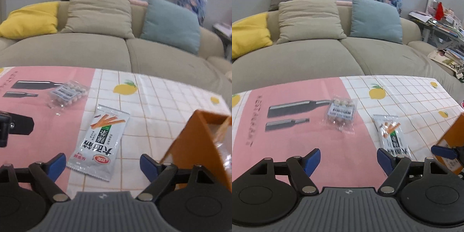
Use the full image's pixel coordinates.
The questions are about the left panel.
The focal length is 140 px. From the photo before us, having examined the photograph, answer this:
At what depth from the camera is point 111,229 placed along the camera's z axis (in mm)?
36

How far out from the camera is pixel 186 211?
4.3 centimetres

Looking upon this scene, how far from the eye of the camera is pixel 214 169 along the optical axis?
0.090 meters

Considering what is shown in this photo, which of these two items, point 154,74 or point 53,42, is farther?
point 53,42

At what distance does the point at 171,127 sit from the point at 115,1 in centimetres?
94.5

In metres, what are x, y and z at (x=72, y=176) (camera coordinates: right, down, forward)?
(-0.056, 0.080, 0.172)

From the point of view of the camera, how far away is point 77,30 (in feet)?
2.357

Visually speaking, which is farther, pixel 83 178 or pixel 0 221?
pixel 83 178

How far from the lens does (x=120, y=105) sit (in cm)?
30.0

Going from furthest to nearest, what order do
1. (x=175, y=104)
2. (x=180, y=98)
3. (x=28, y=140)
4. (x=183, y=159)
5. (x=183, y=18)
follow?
1. (x=183, y=18)
2. (x=180, y=98)
3. (x=175, y=104)
4. (x=28, y=140)
5. (x=183, y=159)

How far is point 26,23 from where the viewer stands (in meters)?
0.636

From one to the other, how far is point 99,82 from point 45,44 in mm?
427

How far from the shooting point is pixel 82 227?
0.119 ft

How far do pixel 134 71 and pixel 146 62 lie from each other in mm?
102

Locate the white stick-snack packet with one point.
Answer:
(100, 142)

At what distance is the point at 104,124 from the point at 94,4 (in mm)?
898

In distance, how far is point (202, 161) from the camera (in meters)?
0.107

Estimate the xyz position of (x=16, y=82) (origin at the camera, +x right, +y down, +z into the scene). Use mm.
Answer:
(-267, -96, 316)
